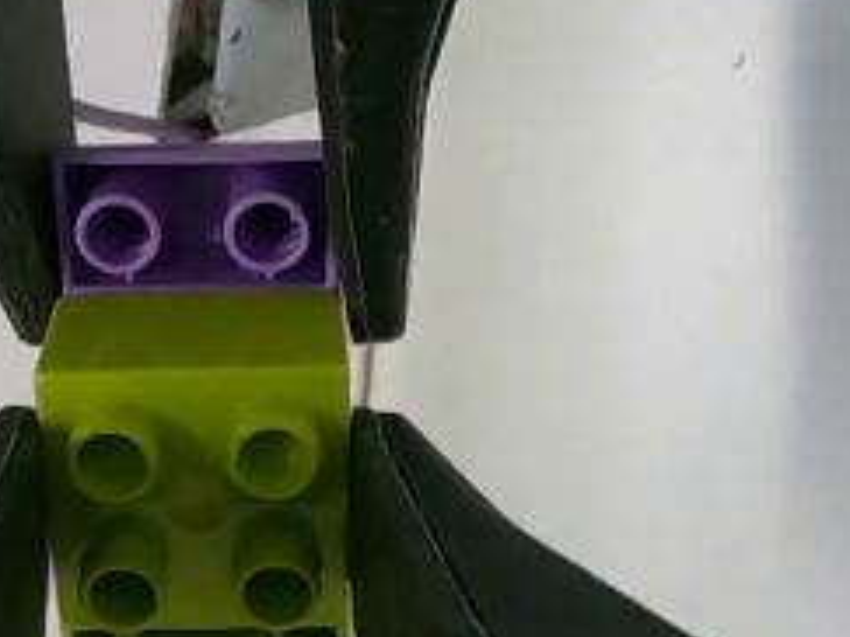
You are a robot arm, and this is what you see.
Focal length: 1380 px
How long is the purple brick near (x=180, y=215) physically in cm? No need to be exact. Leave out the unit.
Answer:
3
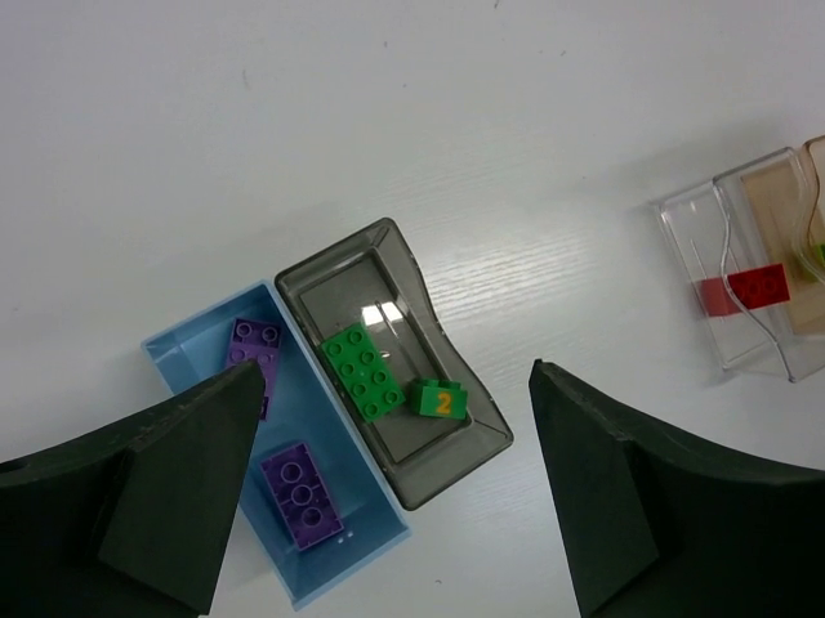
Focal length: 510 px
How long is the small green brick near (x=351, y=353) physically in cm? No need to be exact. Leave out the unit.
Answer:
6
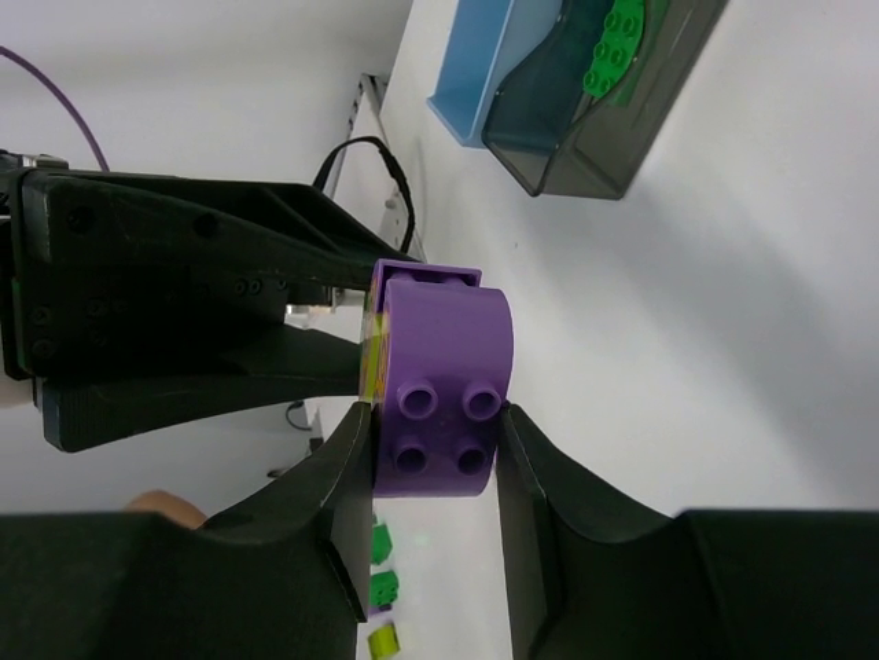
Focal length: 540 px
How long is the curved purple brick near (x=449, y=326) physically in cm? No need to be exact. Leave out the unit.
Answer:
7
